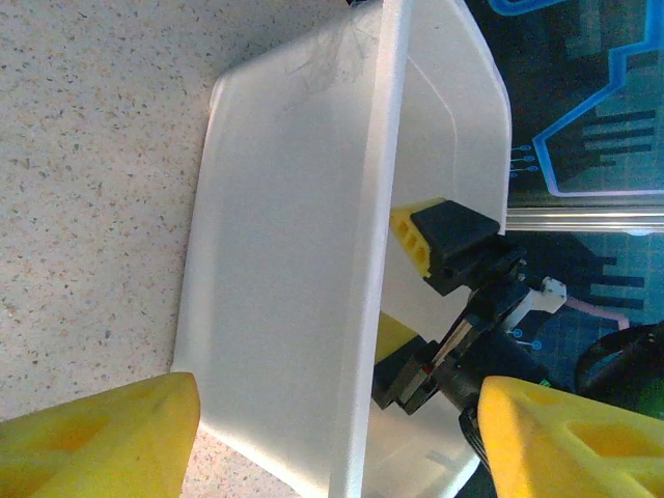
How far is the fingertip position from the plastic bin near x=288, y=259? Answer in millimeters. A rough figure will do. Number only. 144
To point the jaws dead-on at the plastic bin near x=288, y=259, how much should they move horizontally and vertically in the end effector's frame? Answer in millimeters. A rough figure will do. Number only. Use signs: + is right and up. -28, -39
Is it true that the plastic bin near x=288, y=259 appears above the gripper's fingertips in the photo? yes
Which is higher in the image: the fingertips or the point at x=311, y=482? the fingertips
